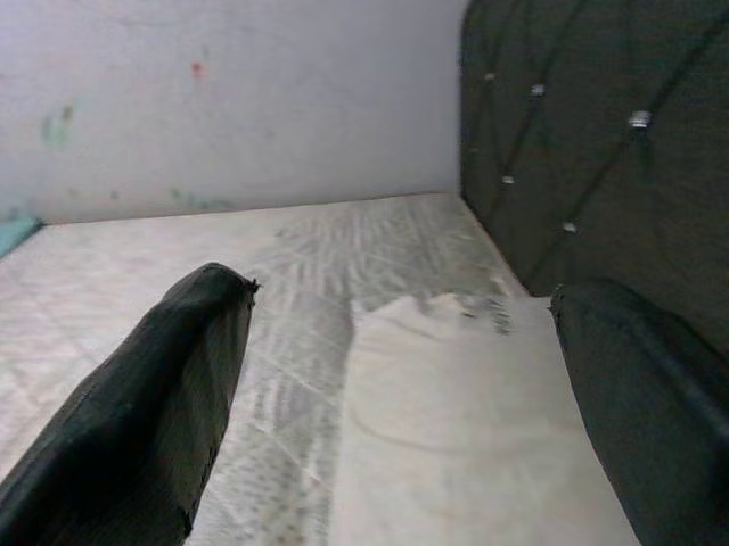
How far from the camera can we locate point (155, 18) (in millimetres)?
1154

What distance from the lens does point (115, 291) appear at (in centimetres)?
97.6

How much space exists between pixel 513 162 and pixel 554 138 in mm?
177

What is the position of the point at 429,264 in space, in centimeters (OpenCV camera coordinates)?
(13.2, -0.7, 96.8)

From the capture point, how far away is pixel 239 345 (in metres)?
0.095

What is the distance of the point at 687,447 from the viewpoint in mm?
64

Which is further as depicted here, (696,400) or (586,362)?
(586,362)

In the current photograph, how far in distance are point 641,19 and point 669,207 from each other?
0.623 ft

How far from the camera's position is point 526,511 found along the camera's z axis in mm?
322

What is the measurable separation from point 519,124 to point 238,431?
66.2 cm

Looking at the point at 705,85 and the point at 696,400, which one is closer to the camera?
the point at 696,400

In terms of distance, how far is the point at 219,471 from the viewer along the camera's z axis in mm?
563

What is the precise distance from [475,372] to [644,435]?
39.1 cm

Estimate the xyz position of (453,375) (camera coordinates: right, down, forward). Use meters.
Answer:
(0.084, 0.104, 0.449)

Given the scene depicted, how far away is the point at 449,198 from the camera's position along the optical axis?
125.5 cm

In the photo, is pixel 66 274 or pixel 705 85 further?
pixel 66 274

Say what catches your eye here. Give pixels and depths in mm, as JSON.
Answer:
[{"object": "pillow", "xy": [455, 420], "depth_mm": 398}]

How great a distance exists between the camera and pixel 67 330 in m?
0.864
